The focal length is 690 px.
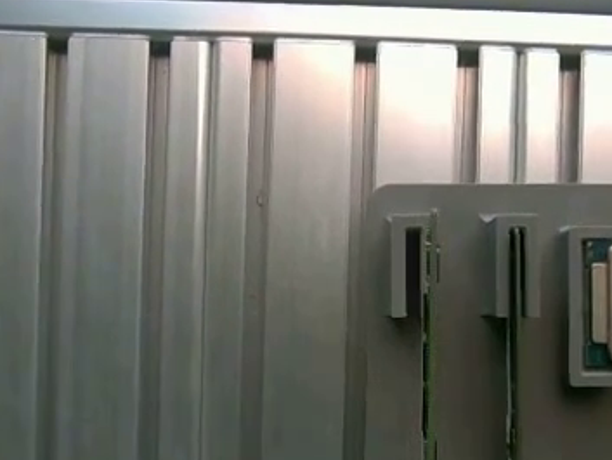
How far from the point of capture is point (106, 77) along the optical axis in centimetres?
28.2

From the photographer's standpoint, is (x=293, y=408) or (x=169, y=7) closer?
(x=293, y=408)

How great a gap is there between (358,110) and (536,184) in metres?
0.075

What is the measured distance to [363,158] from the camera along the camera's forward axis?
0.269 meters

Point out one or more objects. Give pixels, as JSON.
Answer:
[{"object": "ram", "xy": [429, 394]}]

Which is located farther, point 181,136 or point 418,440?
point 181,136

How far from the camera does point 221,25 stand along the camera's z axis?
279 millimetres

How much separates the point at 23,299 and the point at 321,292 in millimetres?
115

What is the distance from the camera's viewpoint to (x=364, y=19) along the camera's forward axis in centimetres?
27.4

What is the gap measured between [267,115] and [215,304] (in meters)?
0.076

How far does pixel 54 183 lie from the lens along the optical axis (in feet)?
0.920

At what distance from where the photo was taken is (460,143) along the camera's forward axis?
26.6 centimetres

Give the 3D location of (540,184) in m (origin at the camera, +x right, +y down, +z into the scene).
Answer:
(0.088, -0.017, 0.252)

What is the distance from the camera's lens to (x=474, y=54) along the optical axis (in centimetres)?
27.0

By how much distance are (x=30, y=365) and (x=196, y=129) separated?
0.111 metres

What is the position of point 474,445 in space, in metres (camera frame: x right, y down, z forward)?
(0.062, 0.080, 0.243)

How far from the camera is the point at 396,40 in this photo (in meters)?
0.272
